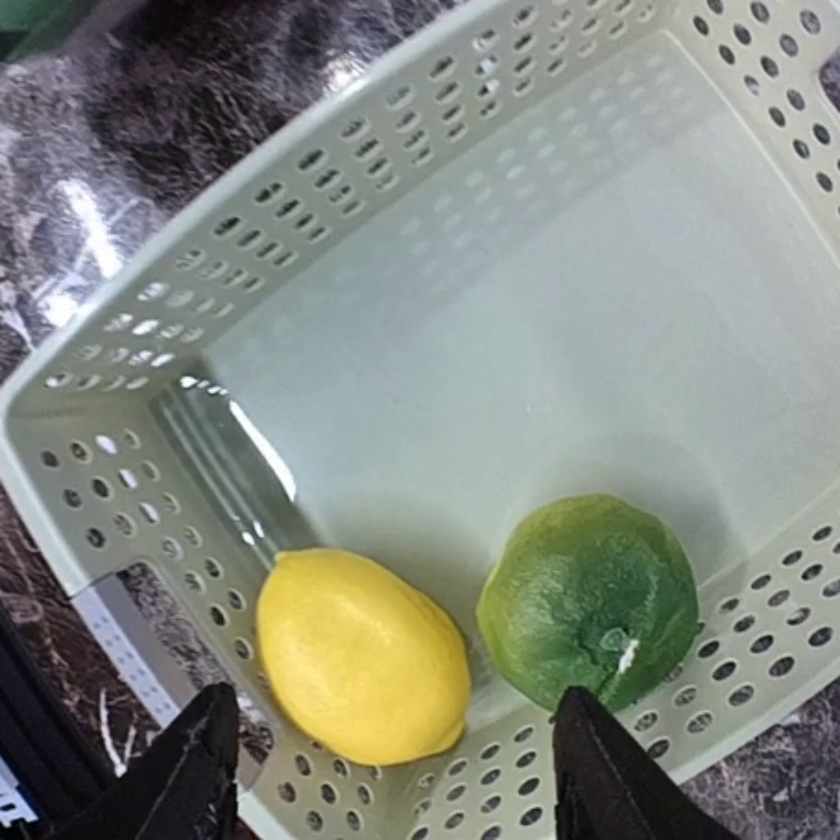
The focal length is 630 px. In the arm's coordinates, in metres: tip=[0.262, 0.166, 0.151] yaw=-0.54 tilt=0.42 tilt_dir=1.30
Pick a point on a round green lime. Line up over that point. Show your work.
Round green lime: pixel (589, 604)
Spot straight below the gripper: (442, 522)
Offset right in the picture ≈ 0.046 m
Offset up in the picture ≈ -0.013 m
Picture right, in the arm's axes = (cos(yaw), sin(yaw)) = (cos(-0.54), sin(-0.54)) = (0.858, -0.514)
Picture up, in the arm's axes = (-sin(yaw), cos(yaw)) = (0.514, 0.858)
Move = offset right × picture right + offset up × picture up = 0.046 × (0.858, -0.514) + (-0.013) × (0.514, 0.858) = (0.033, -0.035) m
Target = tip + move = (0.262, 0.166) + (0.033, -0.035) = (0.295, 0.131) m
Distance to move = √(0.033² + (-0.035)²) = 0.048 m
Already lined up (within 0.02 m)? 0.048 ≥ 0.02, so no
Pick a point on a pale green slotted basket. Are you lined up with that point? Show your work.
Pale green slotted basket: pixel (586, 250)
Spot straight below the gripper: (442, 522)
Offset right in the picture ≈ 0.053 m
Offset up in the picture ≈ 0.100 m
Picture right, in the arm's axes = (cos(yaw), sin(yaw)) = (cos(-0.54), sin(-0.54)) = (0.858, -0.514)
Picture up, in the arm's axes = (-sin(yaw), cos(yaw)) = (0.514, 0.858)
Move = offset right × picture right + offset up × picture up = 0.053 × (0.858, -0.514) + 0.100 × (0.514, 0.858) = (0.097, 0.059) m
Target = tip + move = (0.262, 0.166) + (0.097, 0.059) = (0.359, 0.225) m
Distance to move = √(0.097² + 0.059²) = 0.114 m
Lined up (within 0.02 m)? 0.114 ≥ 0.02, so no
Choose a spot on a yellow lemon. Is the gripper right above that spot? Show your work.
Yellow lemon: pixel (364, 656)
Spot straight below the gripper: (442, 522)
Offset right in the picture ≈ -0.022 m
Offset up in the picture ≈ -0.033 m
Picture right, in the arm's axes = (cos(yaw), sin(yaw)) = (cos(-0.54), sin(-0.54)) = (0.858, -0.514)
Picture up, in the arm's axes = (-sin(yaw), cos(yaw)) = (0.514, 0.858)
Move = offset right × picture right + offset up × picture up = -0.022 × (0.858, -0.514) + (-0.033) × (0.514, 0.858) = (-0.036, -0.017) m
Target = tip + move = (0.262, 0.166) + (-0.036, -0.017) = (0.226, 0.149) m
Distance to move = √((-0.036)² + (-0.017)²) = 0.040 m
Lined up (within 0.02 m)? 0.040 ≥ 0.02, so no
